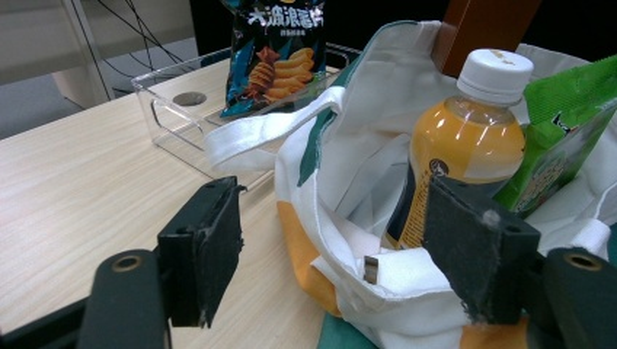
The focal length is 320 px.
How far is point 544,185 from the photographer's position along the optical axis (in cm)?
21.0

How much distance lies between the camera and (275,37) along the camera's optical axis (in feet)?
1.179

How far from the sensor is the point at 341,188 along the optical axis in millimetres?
314

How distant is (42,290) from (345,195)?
9.84 inches

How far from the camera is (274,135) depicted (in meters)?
0.192

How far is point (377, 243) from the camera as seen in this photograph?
217mm

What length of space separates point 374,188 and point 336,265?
0.176 m

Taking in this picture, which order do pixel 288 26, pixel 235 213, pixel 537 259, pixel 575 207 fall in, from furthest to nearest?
pixel 288 26 > pixel 575 207 > pixel 235 213 > pixel 537 259

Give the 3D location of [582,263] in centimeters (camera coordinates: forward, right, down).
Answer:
(6.1, 5.3, 1.7)

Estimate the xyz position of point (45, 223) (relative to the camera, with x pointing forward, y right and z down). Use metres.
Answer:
(0.275, -0.230, 0.043)

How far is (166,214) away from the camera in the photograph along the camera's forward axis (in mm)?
291

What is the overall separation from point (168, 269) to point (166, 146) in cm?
34.1

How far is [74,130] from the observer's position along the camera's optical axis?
0.392 meters

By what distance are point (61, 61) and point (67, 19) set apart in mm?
171

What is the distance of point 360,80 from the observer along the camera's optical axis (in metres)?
0.301

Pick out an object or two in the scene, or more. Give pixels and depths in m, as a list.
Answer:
- bottle [466,137]: 0.162 m

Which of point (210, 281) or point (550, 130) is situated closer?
point (210, 281)

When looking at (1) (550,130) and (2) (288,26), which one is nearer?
(1) (550,130)
